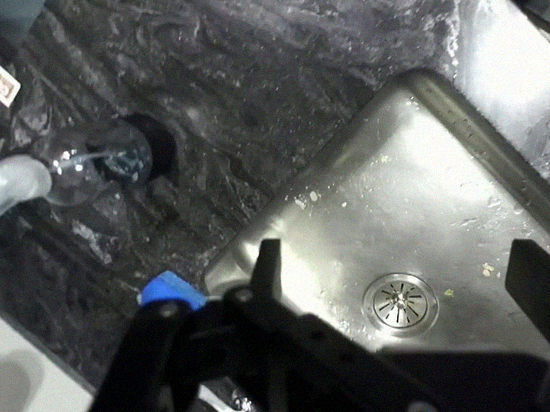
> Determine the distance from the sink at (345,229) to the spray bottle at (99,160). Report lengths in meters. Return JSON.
{"answer_m": 0.26}
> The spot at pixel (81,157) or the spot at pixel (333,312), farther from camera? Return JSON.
{"answer": "spot at pixel (333,312)"}
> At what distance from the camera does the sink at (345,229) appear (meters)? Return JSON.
{"answer_m": 0.45}
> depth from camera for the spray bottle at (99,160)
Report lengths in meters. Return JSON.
{"answer_m": 0.43}
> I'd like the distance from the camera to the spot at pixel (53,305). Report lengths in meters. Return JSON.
{"answer_m": 0.55}
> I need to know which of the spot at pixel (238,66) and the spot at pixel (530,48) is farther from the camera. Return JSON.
{"answer": "spot at pixel (238,66)"}
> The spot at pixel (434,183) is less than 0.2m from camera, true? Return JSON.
{"answer": false}
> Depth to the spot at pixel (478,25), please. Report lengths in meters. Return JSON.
{"answer_m": 0.38}
